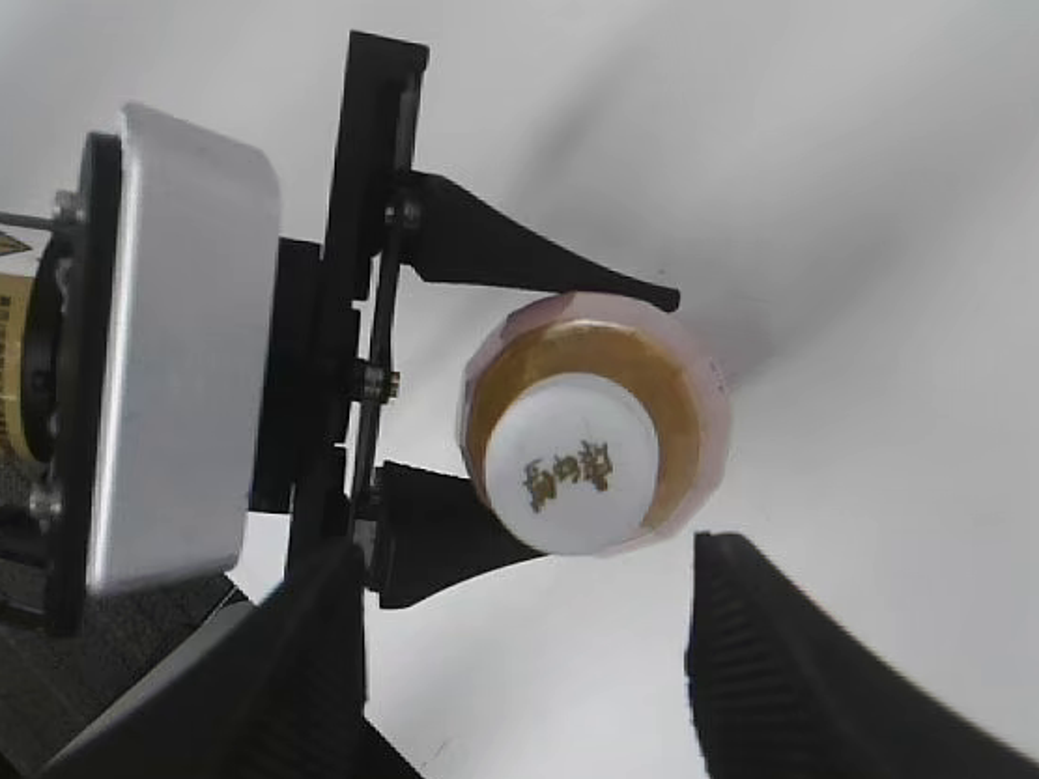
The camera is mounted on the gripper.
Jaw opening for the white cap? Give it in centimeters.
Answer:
Just about 3.3 centimeters.
